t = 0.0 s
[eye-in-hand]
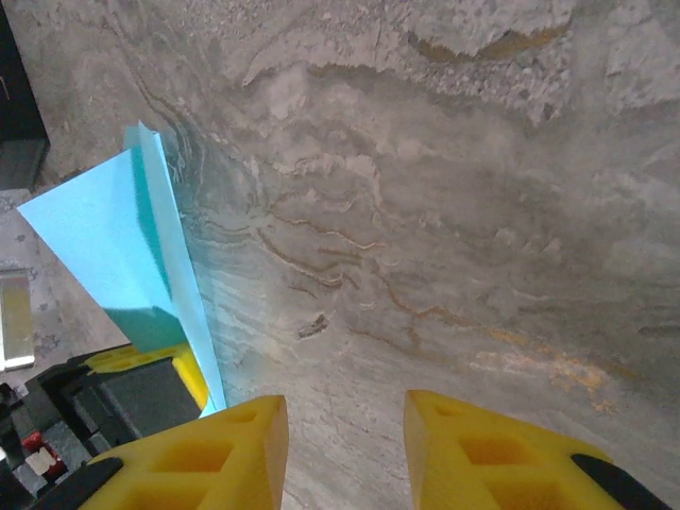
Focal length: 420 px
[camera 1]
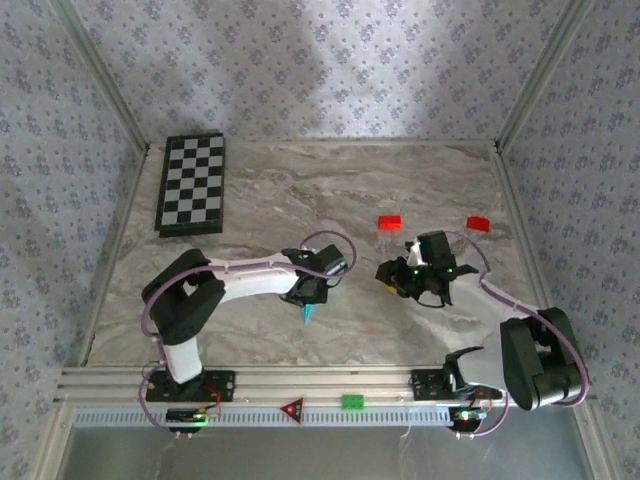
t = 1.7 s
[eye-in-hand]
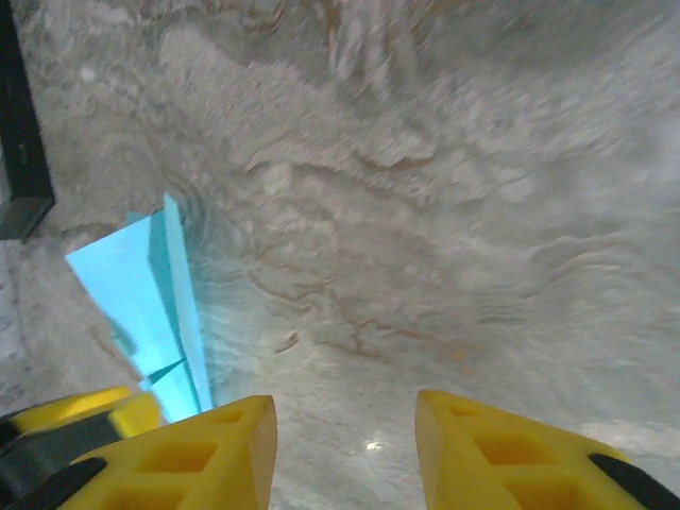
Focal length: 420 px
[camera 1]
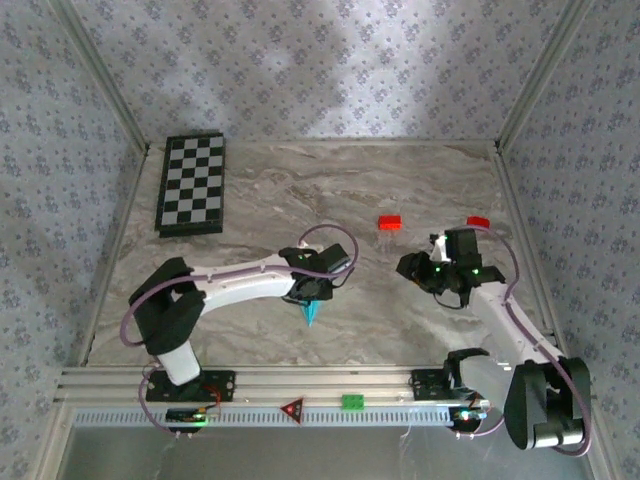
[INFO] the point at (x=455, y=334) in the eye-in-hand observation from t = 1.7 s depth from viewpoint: 16.7 centimeters
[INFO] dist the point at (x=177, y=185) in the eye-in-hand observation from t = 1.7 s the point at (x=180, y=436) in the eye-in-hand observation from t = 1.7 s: 25.1 centimeters
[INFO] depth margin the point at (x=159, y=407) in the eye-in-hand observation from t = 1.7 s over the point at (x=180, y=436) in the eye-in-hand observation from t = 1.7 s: 17.7 centimeters
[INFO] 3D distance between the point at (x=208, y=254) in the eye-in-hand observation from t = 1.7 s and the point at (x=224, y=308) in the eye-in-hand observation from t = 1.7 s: 3.8 centimeters
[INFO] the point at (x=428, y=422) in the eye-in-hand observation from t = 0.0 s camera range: 7.4 centimeters
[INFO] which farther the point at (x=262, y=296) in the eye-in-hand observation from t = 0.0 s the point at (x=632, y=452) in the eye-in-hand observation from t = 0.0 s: the point at (x=262, y=296) in the eye-in-hand observation from t = 0.0 s
